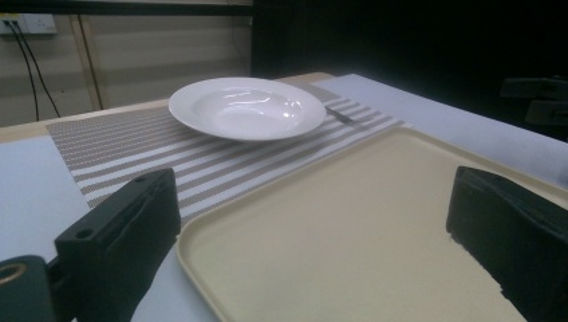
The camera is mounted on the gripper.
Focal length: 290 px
Looking through the camera, the spot at pixel (432, 309) is about 8.1 inches away.
The picture puts the spot at pixel (308, 216) at a depth of 10.7 inches.
The spot at pixel (98, 39) appears at a camera distance of 49.4 inches.
Looking through the camera, the spot at pixel (223, 220) is about 10.0 inches away.
Measured in 3D, the distance from the spot at pixel (83, 44) to the spot at pixel (40, 40) is 5.6 inches.
Measured from the camera, the spot at pixel (40, 40) is 44.1 inches away.
Looking at the spot at pixel (83, 44) and the spot at pixel (338, 222), what sits nearer the lens is the spot at pixel (338, 222).
Taking depth into account, the spot at pixel (432, 309) and the spot at pixel (308, 216) are 4.6 inches apart.
